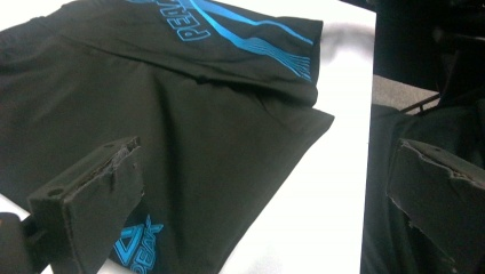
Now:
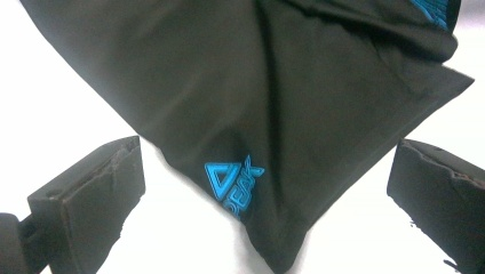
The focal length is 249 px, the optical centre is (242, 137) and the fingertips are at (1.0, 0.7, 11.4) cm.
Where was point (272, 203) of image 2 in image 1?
[174, 255]
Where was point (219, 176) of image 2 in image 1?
[124, 241]
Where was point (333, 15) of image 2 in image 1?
[221, 80]
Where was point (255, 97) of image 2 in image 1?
[155, 152]
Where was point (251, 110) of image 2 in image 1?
[151, 165]
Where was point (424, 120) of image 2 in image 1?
[305, 154]
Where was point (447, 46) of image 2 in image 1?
[311, 93]
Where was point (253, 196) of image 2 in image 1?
[156, 253]
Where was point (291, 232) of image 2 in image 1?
out of view
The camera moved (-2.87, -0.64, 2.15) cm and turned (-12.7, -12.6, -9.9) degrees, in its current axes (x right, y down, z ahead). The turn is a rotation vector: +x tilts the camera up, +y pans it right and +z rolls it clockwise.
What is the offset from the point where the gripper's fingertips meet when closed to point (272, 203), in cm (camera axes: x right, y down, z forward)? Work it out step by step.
Same point in image 1: (174, 255)
Lens distortion: small
With the camera's turn undone = (174, 255) rotated by (12.7, 12.6, 9.9) degrees = (220, 183)
Shift in x = 220 - 272 = -52 px
Pixels from centre = 220 - 242 = -22 px
Depth = (focal length × move right - pixels from centre × move ahead) / shift = (249 × (-2.87) - (-22) × 2.15) / (-52) = (-714.63 - (-47.3)) / (-52) = -667.33 / (-52) = 12.8 cm
Right of the camera = (x - centre x) × depth / focal length = (272 - 242) × 12.8 / 249 = 1.5 cm
Down from the camera = (y - centre y) × depth / focal length = (203 - 137) × 12.8 / 249 = 3.4 cm
From the fingertips = (right, down, depth) - fingertips = (1.5, 3.4, 12.8) - (1.0, 0.7, 11.4) = (0.5, 2.7, 1.4) cm
Between the fingers? no
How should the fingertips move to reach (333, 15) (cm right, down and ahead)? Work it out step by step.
Same point in image 1: (221, 80)
Lens distortion: small
With the camera's turn undone = (221, 80) rotated by (12.7, 12.6, 9.9) degrees = (293, 19)
Shift in x = 293 - 333 = -40 px
Pixels from centre = 293 - 242 = 51 px
Depth = (focal length × move right - pixels from centre × move ahead) / shift = (249 × (-2.87) - 51 × 2.15) / (-40) = (-714.63 - 109.65) / (-40) = -824.28 / (-40) = 20.6 cm
Right of the camera = (x - centre x) × depth / focal length = (333 - 242) × 20.6 / 249 = 7.5 cm
Down from the camera = (y - centre y) × depth / focal length = (15 - 137) × 20.6 / 249 = -10.1 cm
From the fingertips = (right, down, depth) - fingertips = (7.5, -10.1, 20.6) - (1.0, 0.7, 11.4) = (6.5, -10.8, 9.2) cm
Between the fingers? no
